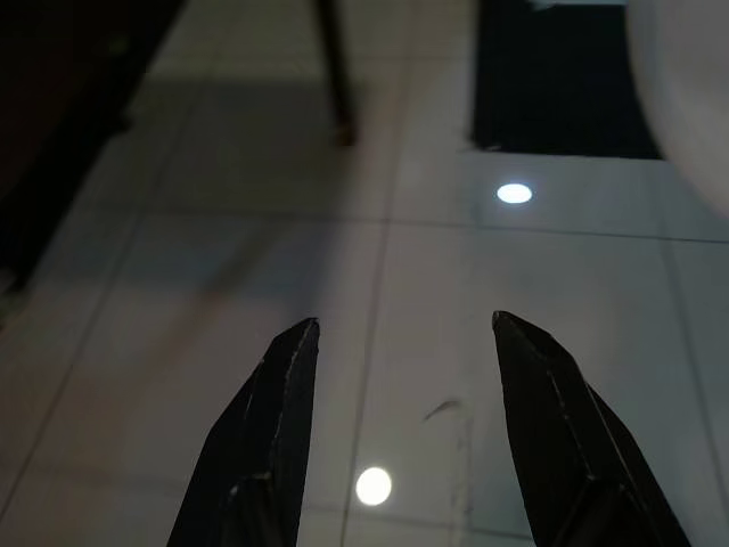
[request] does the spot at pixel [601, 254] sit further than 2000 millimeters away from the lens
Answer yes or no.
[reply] no
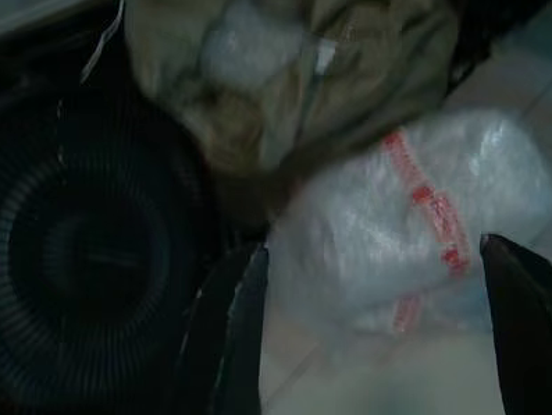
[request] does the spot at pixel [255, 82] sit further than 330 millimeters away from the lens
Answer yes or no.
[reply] yes
